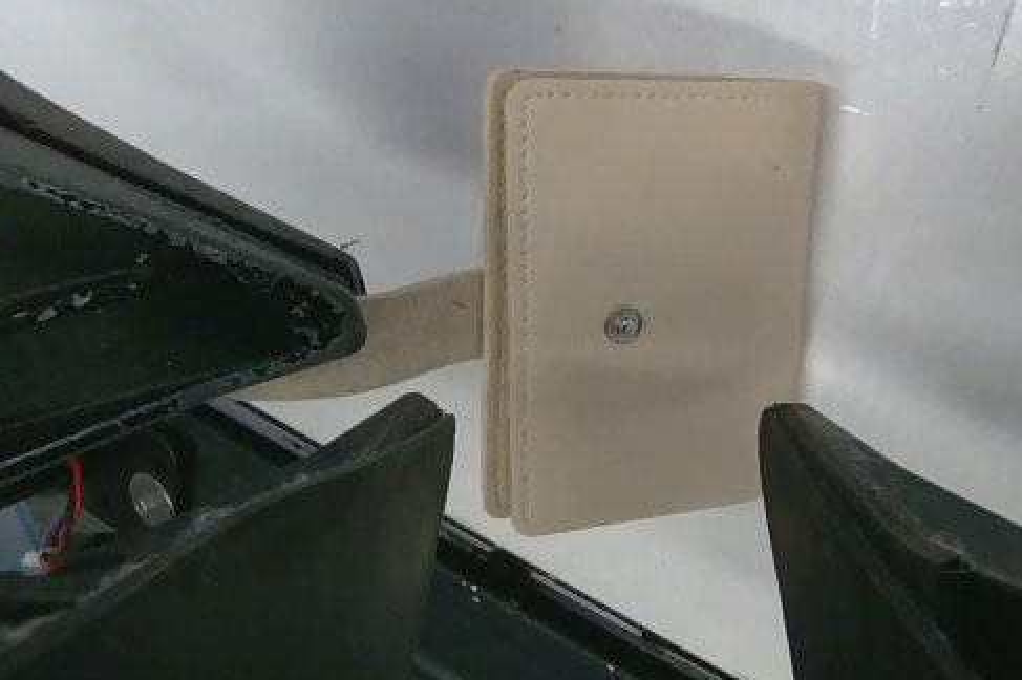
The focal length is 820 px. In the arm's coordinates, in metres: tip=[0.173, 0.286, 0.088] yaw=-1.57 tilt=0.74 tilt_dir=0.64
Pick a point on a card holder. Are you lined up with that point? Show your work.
Card holder: at (632, 307)
Going straight down, the gripper lands at: (692, 350)
Offset right in the image: about -0.009 m
Offset up in the image: about 0.011 m
Image right, in the arm's axes = (cos(yaw), sin(yaw)) = (cos(-1.57), sin(-1.57)) = (0.001, -1.000)
Image up, in the arm's axes = (-sin(yaw), cos(yaw)) = (1.000, 0.001)
Move = offset right * image right + offset up * image up = -0.009 * (0.001, -1.000) + 0.011 * (1.000, 0.001) = (0.011, 0.009) m
New position = tip + move = (0.173, 0.286) + (0.011, 0.009) = (0.184, 0.295) m
Length of the move = sqrt(0.011^2 + 0.009^2) = 0.014 m
Lined up (within 0.02 m)? 0.014 < 0.02, so yes
